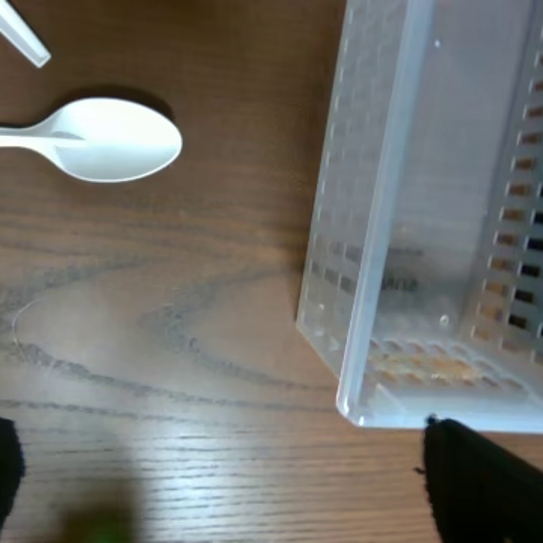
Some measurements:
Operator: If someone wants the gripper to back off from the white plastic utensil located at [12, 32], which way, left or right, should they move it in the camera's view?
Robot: right
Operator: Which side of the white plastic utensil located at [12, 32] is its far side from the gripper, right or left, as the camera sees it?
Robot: left
